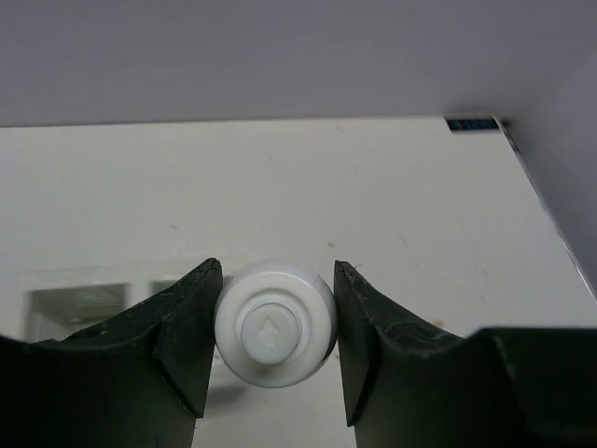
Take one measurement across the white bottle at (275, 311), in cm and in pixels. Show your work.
True size ≈ 4.3 cm
Opposite edges: (275, 259), (275, 387)
Size in the image = 387 − 259 = 128 px
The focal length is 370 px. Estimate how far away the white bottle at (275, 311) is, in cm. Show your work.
Distance = focal length × true size / size in the image = 370 × 4.3 / 128 = 12.4 cm
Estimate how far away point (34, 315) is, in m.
0.286
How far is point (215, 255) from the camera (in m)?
0.461
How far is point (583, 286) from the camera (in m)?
0.553
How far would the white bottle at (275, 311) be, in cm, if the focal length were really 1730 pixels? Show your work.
Distance = focal length × true size / size in the image = 1730 × 4.3 / 128 = 58.1 cm
